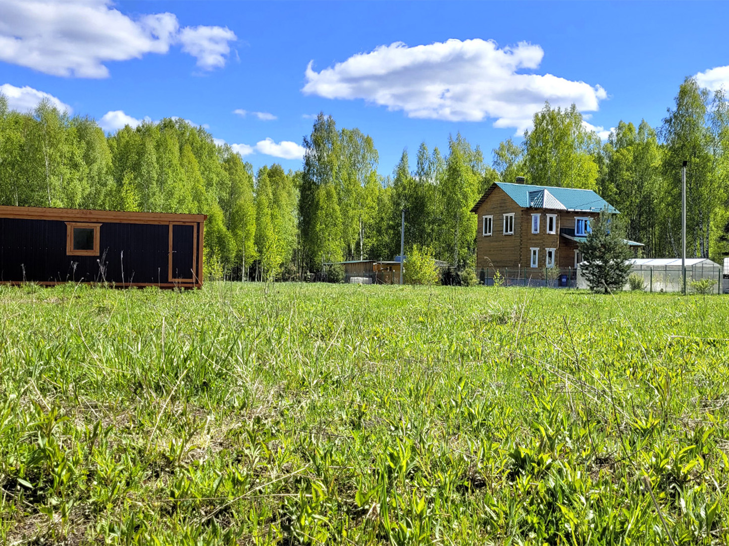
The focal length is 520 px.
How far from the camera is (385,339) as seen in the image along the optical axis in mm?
6117

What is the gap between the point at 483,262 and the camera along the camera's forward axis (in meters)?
43.1

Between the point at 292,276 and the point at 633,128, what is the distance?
190 ft

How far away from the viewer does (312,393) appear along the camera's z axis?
3505mm

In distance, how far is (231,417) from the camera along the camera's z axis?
332 centimetres

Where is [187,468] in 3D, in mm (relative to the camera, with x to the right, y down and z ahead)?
(-891, 985, 2614)

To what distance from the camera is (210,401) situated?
358 cm

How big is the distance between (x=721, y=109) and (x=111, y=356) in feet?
158

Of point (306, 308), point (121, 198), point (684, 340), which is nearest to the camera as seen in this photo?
point (684, 340)

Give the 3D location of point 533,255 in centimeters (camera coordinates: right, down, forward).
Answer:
(1260, -133, 3869)

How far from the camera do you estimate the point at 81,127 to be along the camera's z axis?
1817 inches

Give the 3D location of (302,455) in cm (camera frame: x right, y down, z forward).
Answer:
(-34, 99, 280)

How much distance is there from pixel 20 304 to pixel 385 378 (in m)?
8.17

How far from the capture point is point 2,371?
351cm

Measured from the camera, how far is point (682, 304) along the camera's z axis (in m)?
12.5

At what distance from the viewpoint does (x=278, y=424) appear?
10.5ft

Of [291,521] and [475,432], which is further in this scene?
[475,432]

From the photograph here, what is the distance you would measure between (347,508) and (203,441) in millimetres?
1024

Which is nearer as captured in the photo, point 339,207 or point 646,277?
point 646,277

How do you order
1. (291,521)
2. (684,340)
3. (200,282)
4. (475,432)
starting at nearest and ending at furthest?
(291,521), (475,432), (684,340), (200,282)

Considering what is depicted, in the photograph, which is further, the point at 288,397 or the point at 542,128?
the point at 542,128

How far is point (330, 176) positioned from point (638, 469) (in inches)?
1942

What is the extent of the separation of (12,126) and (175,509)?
159ft
